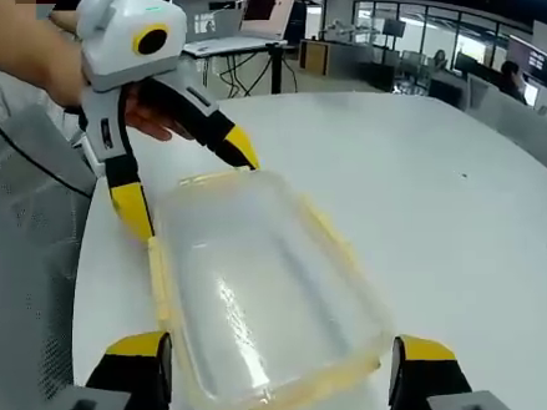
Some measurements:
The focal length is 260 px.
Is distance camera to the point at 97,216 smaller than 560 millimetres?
yes
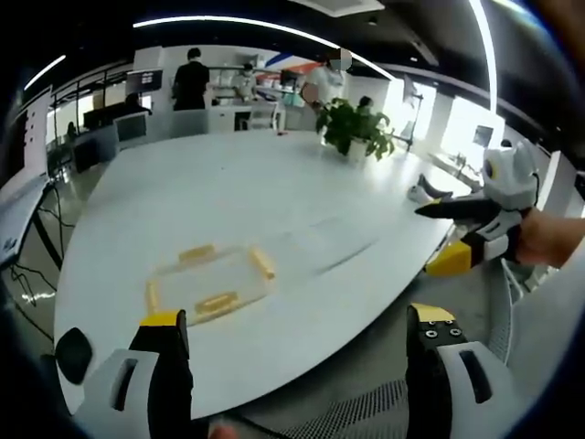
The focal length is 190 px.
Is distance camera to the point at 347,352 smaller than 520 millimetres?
yes
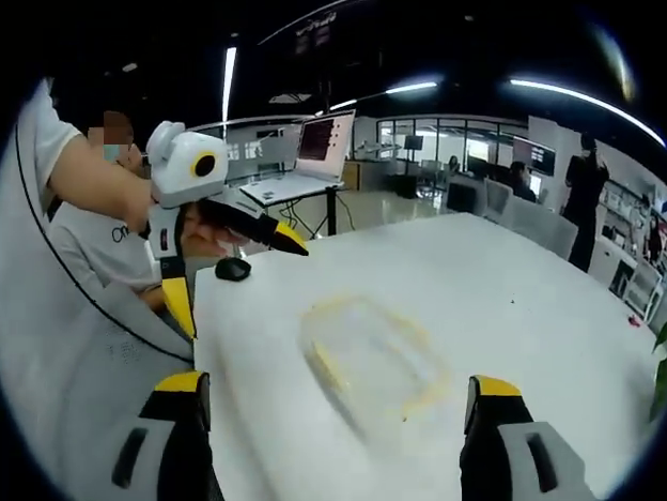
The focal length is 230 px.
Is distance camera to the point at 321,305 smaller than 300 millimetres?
no
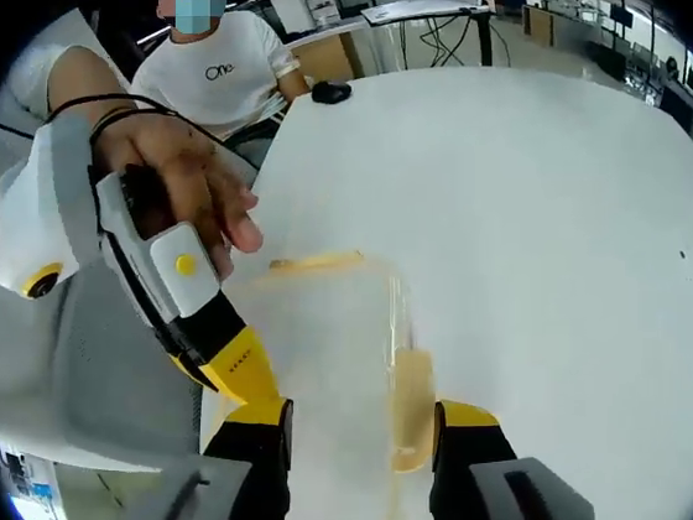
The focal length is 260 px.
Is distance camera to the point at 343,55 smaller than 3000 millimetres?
yes
